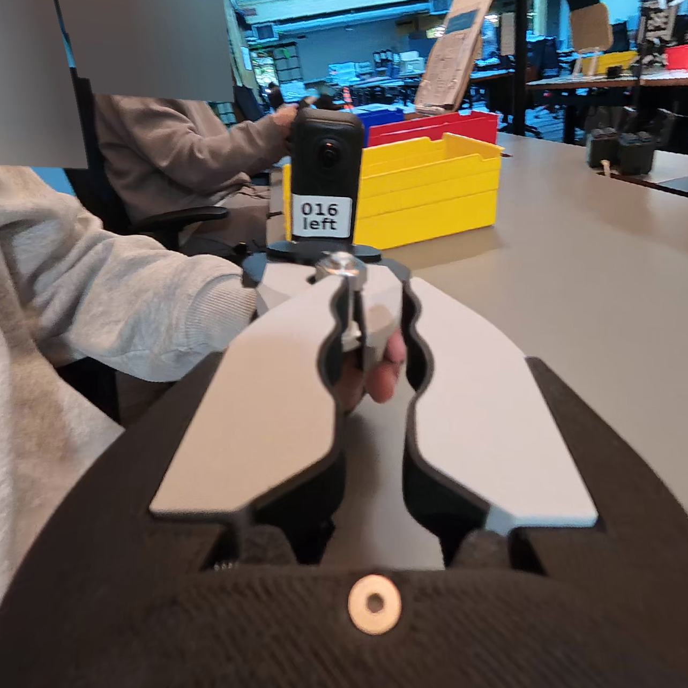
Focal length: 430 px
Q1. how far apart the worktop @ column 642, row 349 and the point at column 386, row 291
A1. about 239 millimeters

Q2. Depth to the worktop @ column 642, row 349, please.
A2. about 311 millimeters

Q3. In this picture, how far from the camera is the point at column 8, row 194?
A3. about 329 millimeters

